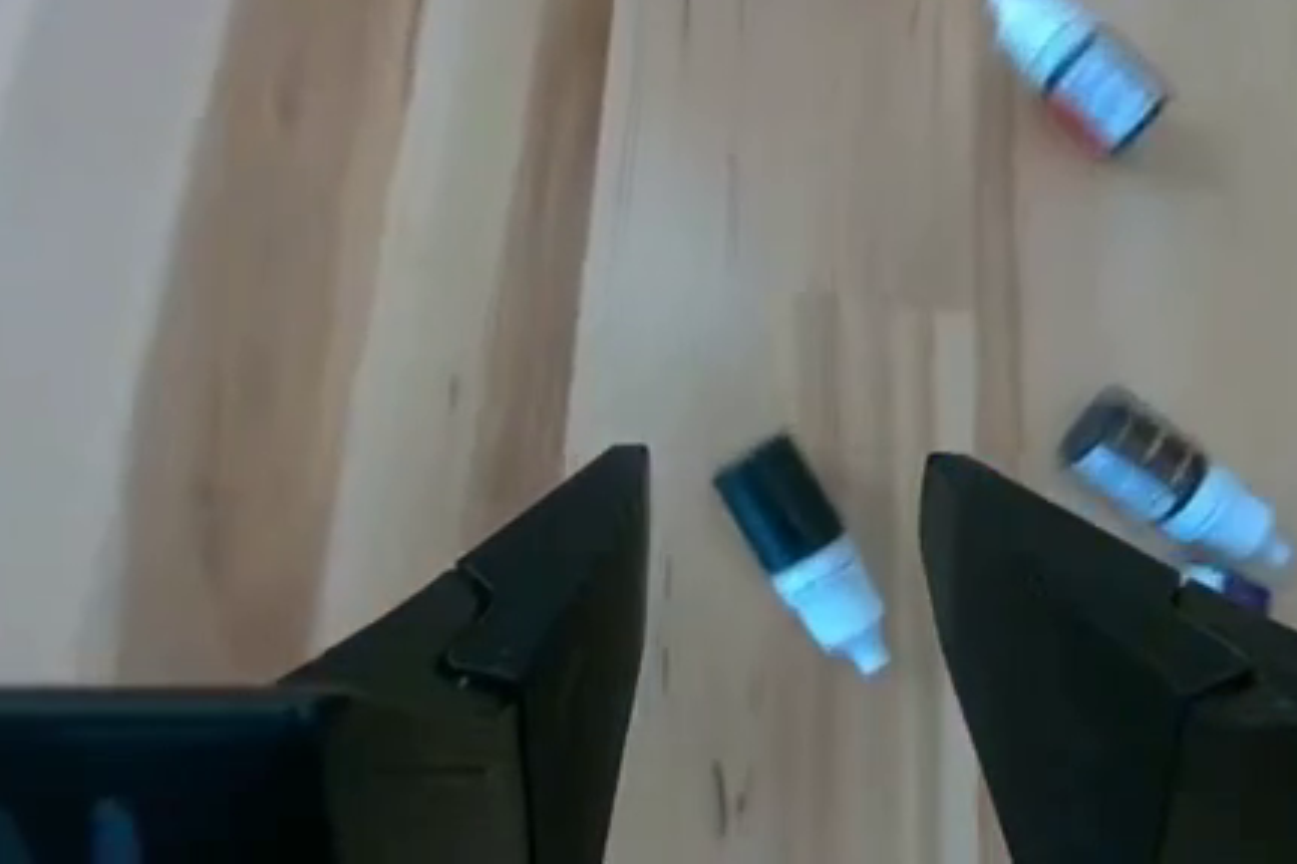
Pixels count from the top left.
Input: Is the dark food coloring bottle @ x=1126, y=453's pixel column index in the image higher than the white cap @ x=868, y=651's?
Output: yes
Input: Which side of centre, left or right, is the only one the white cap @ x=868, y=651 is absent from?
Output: left
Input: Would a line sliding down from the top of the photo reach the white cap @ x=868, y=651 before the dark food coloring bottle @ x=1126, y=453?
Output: no
